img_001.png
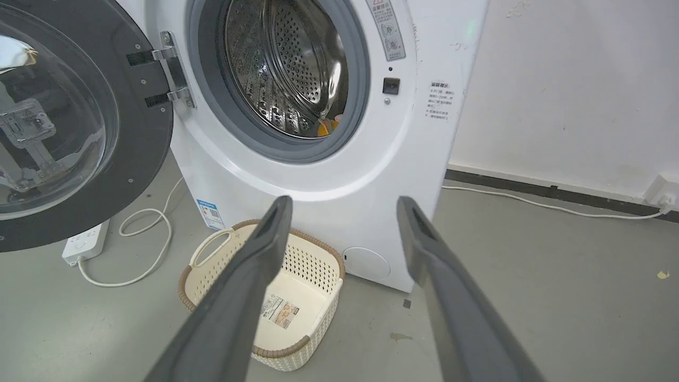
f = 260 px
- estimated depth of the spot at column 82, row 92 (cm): 39
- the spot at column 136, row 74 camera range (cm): 44
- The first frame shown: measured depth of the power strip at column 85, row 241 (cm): 75
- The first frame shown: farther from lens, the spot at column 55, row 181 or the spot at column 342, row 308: spot at column 342, row 308
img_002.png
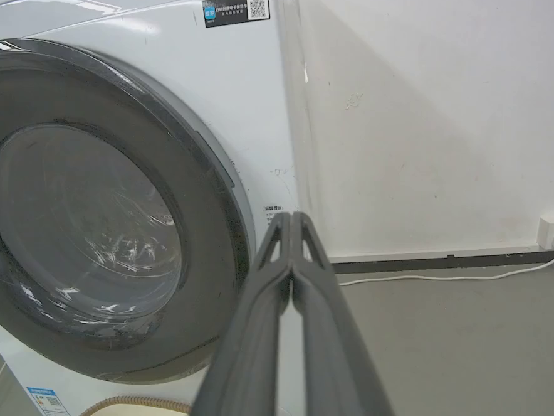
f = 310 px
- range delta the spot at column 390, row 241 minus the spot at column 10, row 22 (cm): 61
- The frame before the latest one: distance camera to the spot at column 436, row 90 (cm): 33
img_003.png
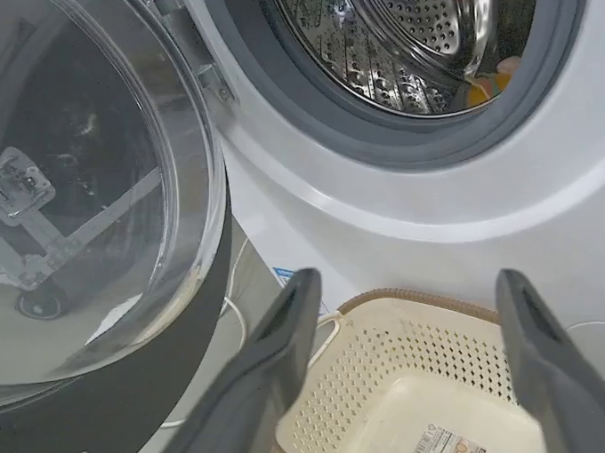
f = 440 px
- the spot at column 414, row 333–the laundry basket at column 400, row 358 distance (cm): 6
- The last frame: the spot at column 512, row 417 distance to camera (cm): 48
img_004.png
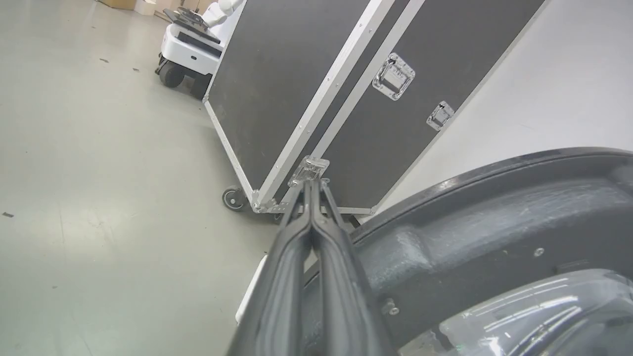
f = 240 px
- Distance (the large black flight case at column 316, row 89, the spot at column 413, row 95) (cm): 38
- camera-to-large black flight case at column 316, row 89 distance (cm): 66
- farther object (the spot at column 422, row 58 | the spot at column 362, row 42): spot at column 422, row 58
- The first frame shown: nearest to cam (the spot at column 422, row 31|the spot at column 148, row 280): spot at column 422, row 31
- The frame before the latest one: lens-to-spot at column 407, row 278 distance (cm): 52
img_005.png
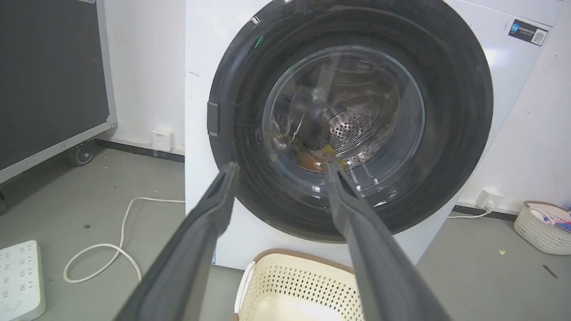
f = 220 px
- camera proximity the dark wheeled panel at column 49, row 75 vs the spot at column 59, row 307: spot at column 59, row 307
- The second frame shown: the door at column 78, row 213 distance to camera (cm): 47
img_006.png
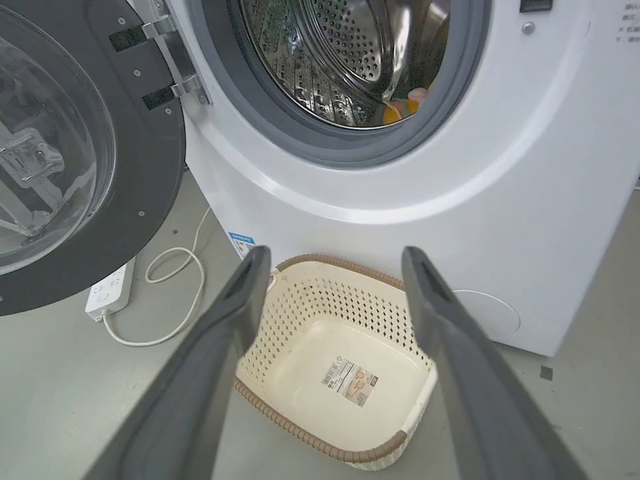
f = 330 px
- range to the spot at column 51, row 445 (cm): 58
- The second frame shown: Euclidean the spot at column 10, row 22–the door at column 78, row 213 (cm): 26
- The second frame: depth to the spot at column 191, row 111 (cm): 34
